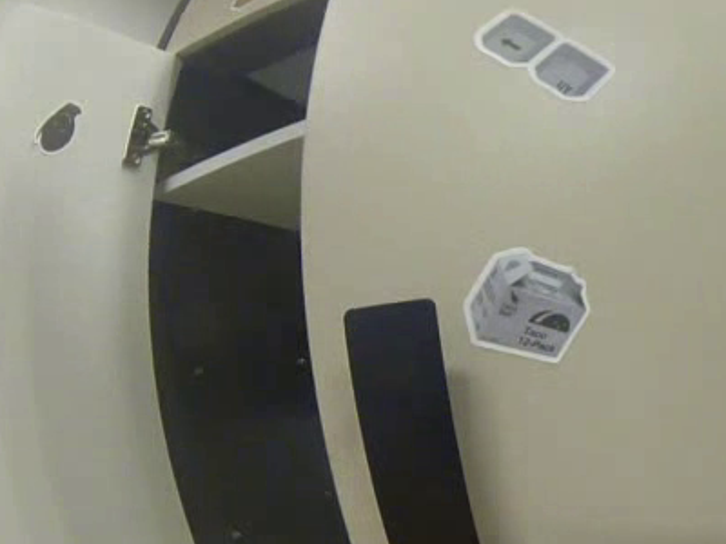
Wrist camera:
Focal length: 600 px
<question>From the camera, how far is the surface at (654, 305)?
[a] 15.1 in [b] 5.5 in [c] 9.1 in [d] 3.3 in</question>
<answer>c</answer>
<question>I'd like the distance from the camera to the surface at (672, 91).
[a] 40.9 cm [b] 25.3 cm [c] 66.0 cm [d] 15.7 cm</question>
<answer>b</answer>
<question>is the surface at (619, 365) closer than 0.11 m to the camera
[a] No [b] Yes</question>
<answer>a</answer>
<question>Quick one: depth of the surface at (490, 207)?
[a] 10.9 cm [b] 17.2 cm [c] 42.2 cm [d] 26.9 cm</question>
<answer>d</answer>
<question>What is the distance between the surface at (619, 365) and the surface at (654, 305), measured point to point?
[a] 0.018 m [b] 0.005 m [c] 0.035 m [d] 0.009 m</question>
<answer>c</answer>
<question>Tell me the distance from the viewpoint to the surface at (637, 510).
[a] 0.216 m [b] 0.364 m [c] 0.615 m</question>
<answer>a</answer>
